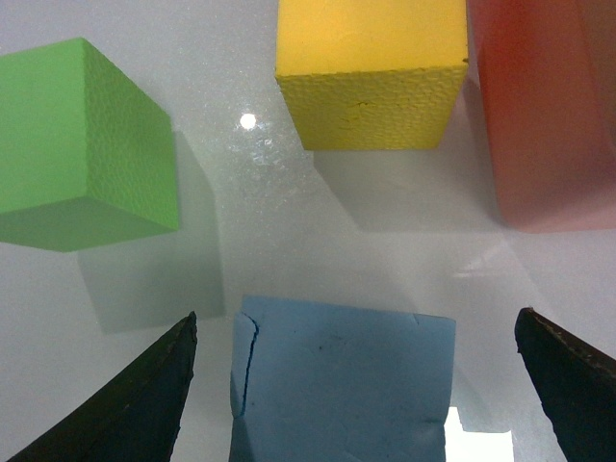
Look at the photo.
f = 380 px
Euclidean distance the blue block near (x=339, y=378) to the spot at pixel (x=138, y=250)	13.2 cm.
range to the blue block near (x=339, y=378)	10.0 cm.
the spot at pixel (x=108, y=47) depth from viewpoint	21.5 cm.
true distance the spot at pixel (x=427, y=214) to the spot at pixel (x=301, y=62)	8.6 cm.
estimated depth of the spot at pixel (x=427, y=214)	17.0 cm.
